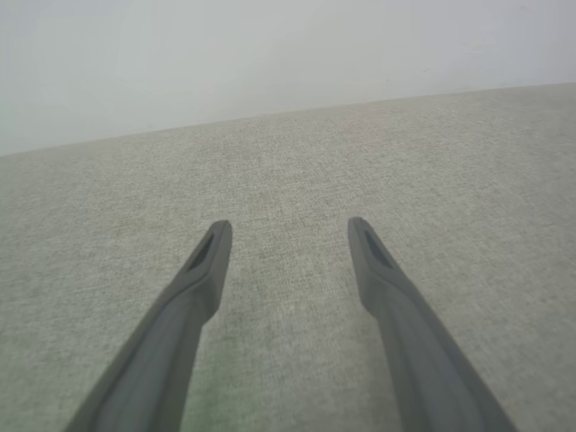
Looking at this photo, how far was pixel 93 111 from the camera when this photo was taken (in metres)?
0.446

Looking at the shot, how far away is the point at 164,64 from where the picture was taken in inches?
16.47

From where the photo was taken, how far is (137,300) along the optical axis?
5.11 inches

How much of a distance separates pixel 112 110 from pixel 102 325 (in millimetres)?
429

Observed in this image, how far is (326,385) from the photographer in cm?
9.8

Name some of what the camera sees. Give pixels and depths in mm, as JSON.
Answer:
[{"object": "pale wall", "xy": [281, 54], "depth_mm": 431}]

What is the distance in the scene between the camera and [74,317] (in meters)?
0.126

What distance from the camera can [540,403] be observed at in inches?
3.42

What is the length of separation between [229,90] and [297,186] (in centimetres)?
33.6

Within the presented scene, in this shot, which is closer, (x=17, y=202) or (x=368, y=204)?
(x=368, y=204)

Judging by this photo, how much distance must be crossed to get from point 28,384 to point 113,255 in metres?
0.062

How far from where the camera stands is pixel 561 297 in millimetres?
112

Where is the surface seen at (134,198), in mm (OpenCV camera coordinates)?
(-97, -11, 191)

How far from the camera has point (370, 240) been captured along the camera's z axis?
0.091 metres

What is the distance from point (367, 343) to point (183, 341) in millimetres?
66

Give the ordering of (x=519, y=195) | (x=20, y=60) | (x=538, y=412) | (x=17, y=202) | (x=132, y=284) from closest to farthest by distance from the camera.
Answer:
(x=538, y=412), (x=132, y=284), (x=519, y=195), (x=17, y=202), (x=20, y=60)

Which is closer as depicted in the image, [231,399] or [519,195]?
[231,399]

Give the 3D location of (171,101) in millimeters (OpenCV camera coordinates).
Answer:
(-177, -177, 451)
